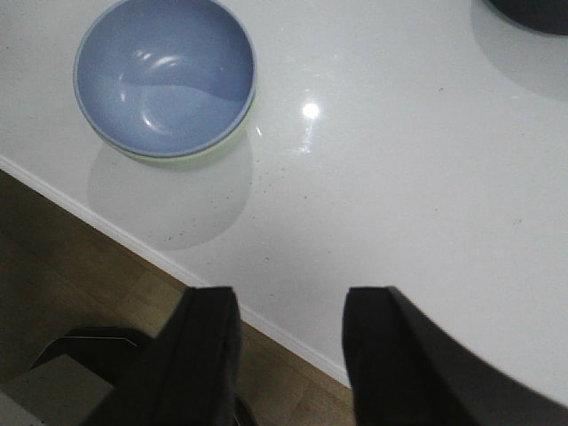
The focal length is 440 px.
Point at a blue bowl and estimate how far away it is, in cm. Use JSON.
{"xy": [164, 76], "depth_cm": 38.1}
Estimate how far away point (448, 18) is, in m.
0.441
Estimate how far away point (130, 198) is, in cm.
36.6
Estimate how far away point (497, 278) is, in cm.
34.7
